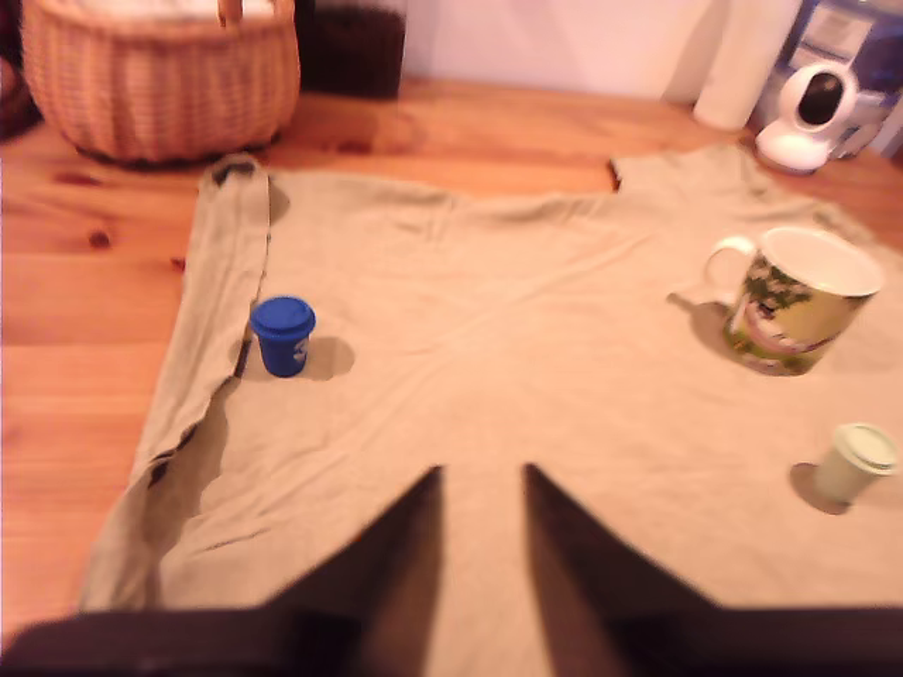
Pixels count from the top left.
In this photo, of the coffee cup @ (284, 320) and the mug @ (810, 281), the one closer to the camera is the coffee cup.
The beige cloth @ (505, 332) is at a depth of 17.6 in.
The coffee cup @ (284, 320) is roughly 1.2 in across.
